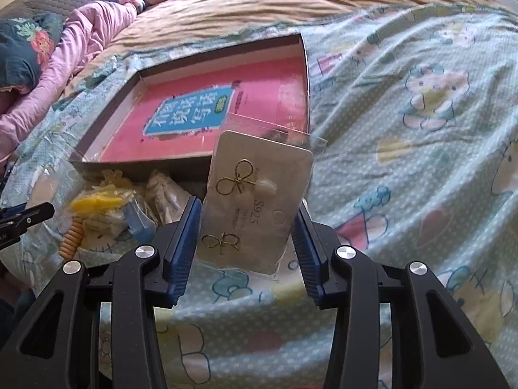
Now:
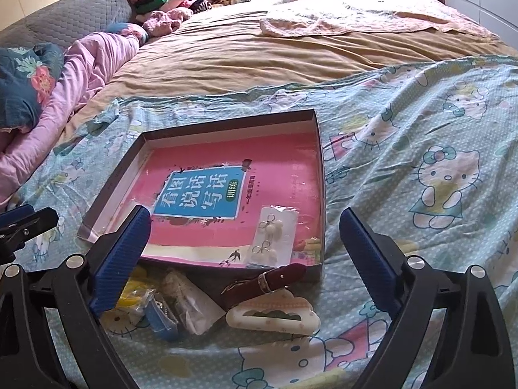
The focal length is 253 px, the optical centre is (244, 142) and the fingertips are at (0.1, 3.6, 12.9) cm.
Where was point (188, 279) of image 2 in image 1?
[172, 180]
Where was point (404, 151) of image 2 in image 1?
[390, 65]
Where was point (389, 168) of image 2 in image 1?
[376, 77]
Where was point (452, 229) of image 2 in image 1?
[446, 131]
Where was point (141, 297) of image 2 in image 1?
[121, 197]
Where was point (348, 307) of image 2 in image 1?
[342, 202]
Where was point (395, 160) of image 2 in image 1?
[381, 71]
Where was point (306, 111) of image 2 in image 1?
[293, 36]
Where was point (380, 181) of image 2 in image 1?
[367, 86]
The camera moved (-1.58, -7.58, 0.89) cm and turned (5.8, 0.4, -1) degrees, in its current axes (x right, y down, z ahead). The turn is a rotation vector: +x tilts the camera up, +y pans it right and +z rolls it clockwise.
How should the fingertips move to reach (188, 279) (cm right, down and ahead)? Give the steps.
In image 1: (172, 180)
Lens distortion: too large to triangulate
Depth by eye: about 21.3 cm
Right of the camera: about -5.4 cm
Down from the camera: about 13.2 cm
Offset = (right, down, depth) - fingertips = (-5.4, 13.2, 21.3) - (0.1, 3.6, 12.9) = (-5.5, 9.6, 8.4) cm
Is that point where the fingertips would close? no
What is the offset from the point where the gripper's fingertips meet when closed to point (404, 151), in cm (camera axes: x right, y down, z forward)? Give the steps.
In image 1: (390, 65)
Lens distortion: too large to triangulate
Depth by eye: about 26.4 cm
Right of the camera: about 19.5 cm
Down from the camera: about 1.1 cm
Offset = (right, down, depth) - fingertips = (19.5, 1.1, 26.4) - (0.1, 3.6, 12.9) = (19.4, -2.5, 13.5) cm
Is that point where the fingertips would close? no
